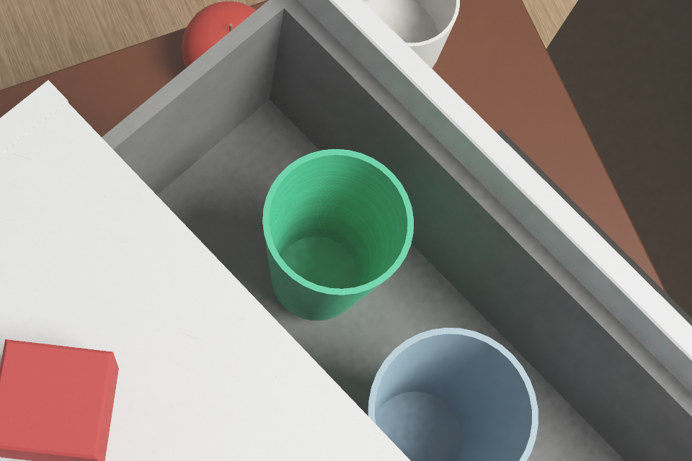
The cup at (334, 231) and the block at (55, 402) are 257 mm apart.
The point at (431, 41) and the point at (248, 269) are 409 mm apart.
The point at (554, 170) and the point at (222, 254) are 493 mm apart.
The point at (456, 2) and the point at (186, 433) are 633 mm apart.
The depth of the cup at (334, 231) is 691 mm.
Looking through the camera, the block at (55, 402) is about 464 mm away.
